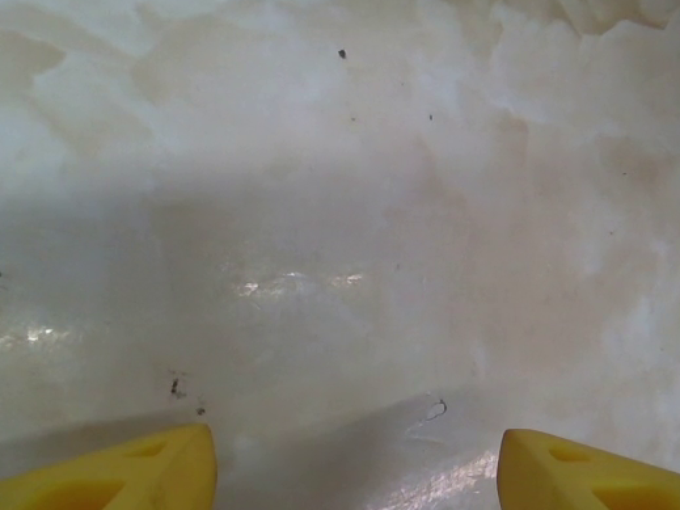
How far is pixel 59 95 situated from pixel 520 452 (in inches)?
4.04

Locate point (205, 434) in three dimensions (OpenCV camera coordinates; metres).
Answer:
(-0.023, 0.031, 0.088)

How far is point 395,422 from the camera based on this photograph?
114 mm

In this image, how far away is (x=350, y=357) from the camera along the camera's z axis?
0.11m

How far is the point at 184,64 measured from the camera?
10.4 cm

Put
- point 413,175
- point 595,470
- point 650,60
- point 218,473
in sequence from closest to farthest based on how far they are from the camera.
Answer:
point 595,470
point 218,473
point 413,175
point 650,60

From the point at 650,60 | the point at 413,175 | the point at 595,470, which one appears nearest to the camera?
the point at 595,470

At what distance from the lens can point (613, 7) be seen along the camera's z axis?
148 millimetres

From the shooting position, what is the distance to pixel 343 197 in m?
0.11

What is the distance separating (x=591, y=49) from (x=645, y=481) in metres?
0.12

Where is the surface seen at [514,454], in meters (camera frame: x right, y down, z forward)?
(0.029, 0.033, 0.085)

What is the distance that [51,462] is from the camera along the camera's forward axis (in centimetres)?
9.1

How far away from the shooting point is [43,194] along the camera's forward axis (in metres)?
0.09

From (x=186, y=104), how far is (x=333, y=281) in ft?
0.15

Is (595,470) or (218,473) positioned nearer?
(595,470)

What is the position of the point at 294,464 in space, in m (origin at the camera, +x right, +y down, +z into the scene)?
(-0.009, 0.043, 0.106)

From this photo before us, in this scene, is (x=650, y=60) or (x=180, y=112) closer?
(x=180, y=112)

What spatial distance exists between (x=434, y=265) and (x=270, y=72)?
0.184ft

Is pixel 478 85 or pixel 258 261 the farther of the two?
pixel 478 85

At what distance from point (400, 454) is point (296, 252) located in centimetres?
5.1

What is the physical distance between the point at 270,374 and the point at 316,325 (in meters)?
0.01

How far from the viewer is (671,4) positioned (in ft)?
0.51

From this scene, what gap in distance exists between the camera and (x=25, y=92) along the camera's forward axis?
0.09 metres
